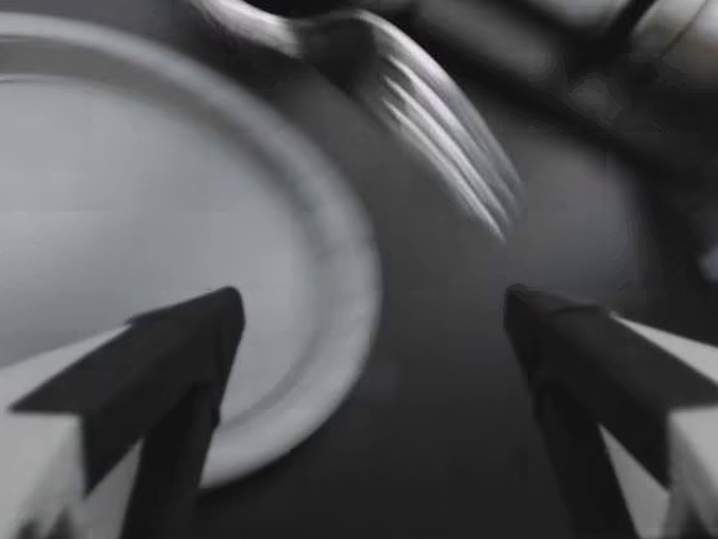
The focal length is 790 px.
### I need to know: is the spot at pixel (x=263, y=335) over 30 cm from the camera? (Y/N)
Y

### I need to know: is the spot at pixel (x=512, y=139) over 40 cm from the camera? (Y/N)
Y

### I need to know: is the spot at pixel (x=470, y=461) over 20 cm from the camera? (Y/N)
Y

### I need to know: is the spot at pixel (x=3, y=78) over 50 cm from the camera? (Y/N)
N

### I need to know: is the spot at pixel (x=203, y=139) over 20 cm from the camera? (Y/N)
Y

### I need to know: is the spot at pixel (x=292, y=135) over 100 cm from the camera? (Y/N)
N

